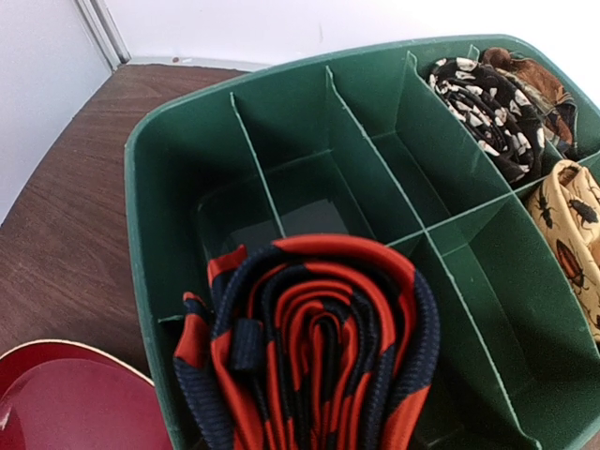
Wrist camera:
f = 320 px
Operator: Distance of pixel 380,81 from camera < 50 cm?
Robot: Yes
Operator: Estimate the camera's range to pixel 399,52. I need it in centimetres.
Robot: 18.8 cm
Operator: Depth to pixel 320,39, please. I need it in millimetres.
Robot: 274 mm
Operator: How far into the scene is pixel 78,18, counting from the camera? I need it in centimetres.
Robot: 28.3 cm
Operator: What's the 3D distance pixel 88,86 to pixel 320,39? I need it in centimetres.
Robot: 33.0 cm
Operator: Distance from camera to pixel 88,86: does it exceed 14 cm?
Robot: Yes
